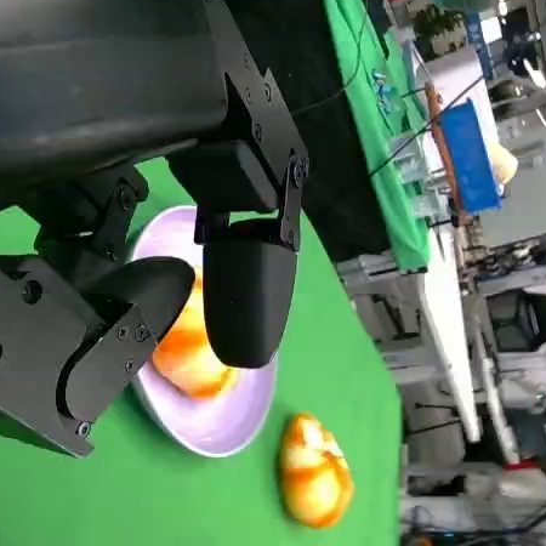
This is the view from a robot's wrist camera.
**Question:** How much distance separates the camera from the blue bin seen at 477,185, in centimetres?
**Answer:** 102 centimetres.

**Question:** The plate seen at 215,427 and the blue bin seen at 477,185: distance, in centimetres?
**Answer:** 88 centimetres.

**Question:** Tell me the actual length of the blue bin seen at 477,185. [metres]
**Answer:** 0.23 metres.

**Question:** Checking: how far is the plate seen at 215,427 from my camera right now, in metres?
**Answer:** 0.37 metres.

